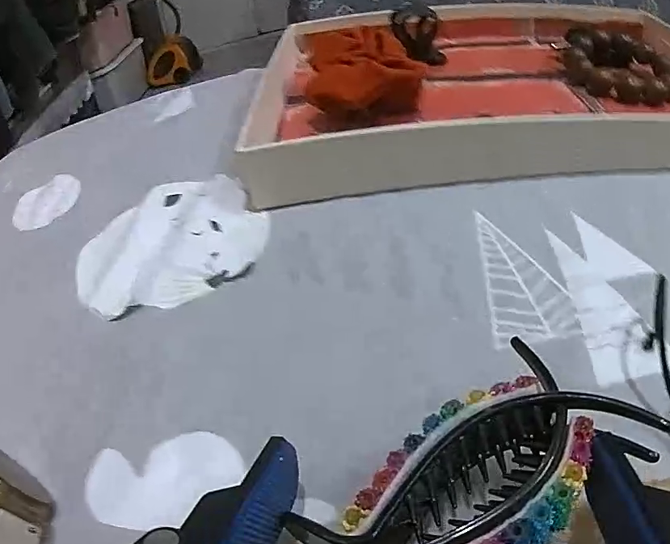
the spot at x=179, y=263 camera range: 23 centimetres
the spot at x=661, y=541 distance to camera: 6 centimetres
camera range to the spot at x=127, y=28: 256 centimetres
